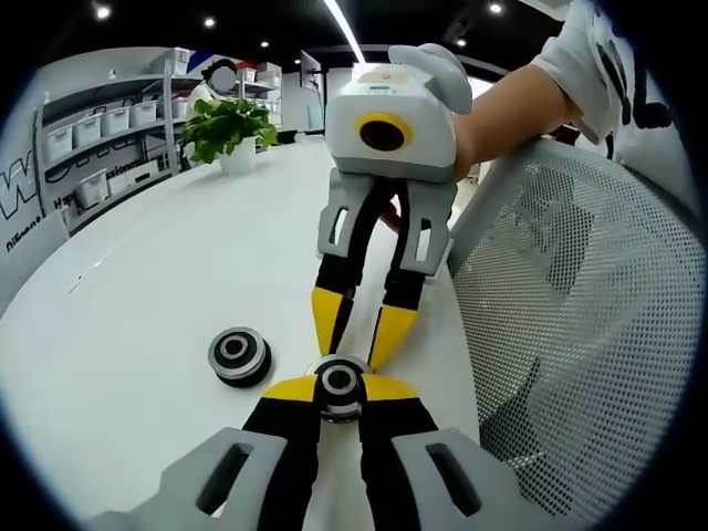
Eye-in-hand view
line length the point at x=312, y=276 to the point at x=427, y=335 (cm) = 12.5
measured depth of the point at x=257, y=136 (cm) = 68.9
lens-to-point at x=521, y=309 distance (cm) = 16.5
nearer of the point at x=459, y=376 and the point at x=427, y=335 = point at x=459, y=376
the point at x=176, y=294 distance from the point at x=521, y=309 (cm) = 34.0
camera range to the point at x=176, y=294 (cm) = 19.9
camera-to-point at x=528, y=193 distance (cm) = 19.2
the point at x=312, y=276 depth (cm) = 23.4
